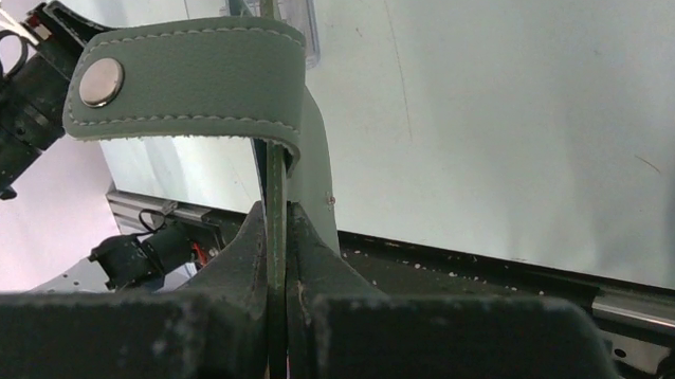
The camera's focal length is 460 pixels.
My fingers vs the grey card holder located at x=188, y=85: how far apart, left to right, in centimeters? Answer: Left 1.6 centimeters
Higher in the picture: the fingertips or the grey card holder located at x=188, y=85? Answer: The grey card holder located at x=188, y=85
